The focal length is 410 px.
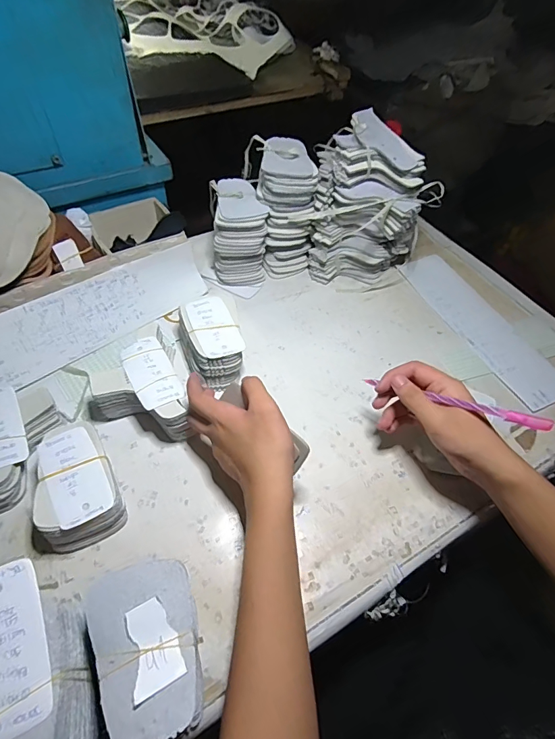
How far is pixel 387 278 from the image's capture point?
698mm

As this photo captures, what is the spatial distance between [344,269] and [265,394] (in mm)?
376

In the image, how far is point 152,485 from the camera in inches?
18.21

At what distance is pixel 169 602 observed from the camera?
300mm

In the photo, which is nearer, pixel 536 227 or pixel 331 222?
pixel 331 222

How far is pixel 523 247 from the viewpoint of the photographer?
5.313 feet

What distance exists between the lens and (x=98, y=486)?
40.8cm

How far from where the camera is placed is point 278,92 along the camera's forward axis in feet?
2.605

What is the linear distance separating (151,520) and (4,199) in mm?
416

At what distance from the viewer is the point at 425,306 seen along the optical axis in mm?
661

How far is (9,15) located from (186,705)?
64.8 centimetres

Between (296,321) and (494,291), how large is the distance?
0.352 metres

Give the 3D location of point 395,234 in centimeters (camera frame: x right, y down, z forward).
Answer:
(17.8, -20.5, 62.0)

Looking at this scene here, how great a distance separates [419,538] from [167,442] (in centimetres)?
30.5

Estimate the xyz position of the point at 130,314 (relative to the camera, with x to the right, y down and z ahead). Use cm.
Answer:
(-21.3, -8.0, 59.4)

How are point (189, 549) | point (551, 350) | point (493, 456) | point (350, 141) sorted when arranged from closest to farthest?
point (493, 456) → point (189, 549) → point (350, 141) → point (551, 350)

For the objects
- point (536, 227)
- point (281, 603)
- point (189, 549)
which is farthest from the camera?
point (536, 227)

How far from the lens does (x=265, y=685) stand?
0.303m

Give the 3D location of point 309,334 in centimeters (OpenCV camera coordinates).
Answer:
(4.8, -5.2, 61.4)

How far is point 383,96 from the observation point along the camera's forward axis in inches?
61.59

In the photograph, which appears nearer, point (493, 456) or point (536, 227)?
point (493, 456)

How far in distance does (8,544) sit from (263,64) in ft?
2.987

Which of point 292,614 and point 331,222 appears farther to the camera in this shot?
point 331,222
